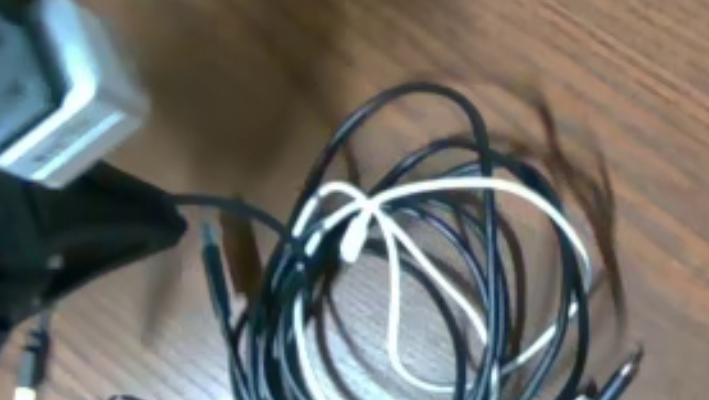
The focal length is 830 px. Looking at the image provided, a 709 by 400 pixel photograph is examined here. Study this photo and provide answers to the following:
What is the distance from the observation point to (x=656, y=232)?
0.350m

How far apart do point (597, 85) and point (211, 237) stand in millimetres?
194

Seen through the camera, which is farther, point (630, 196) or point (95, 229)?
point (630, 196)

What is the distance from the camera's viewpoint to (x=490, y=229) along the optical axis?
0.357 metres

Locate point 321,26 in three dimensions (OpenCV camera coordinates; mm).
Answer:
(-14, -83, 406)

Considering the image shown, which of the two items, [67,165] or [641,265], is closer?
[67,165]

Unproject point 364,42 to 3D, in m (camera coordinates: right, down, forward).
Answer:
(0.006, -0.075, 0.399)

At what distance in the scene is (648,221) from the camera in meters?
0.351

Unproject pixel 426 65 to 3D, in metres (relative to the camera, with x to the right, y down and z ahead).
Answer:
(0.035, -0.063, 0.388)

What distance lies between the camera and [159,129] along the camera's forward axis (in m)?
0.426

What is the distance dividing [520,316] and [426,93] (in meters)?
0.111

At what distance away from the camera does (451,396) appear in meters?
0.370

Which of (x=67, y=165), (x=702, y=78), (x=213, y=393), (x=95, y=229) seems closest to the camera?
(x=67, y=165)

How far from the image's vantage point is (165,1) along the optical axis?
0.432 metres

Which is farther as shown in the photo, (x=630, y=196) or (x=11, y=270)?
(x=630, y=196)

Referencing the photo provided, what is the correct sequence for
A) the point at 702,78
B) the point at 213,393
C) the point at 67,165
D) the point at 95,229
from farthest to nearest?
the point at 213,393
the point at 702,78
the point at 95,229
the point at 67,165

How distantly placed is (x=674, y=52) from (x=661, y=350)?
0.132 metres

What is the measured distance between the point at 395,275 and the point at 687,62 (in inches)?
6.39

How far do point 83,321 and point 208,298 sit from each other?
6.5 cm

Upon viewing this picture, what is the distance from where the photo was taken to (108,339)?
1.391 ft

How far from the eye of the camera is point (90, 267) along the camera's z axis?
1.103 ft

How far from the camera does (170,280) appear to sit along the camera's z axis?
0.417 meters

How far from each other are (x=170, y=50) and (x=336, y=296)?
0.484 ft
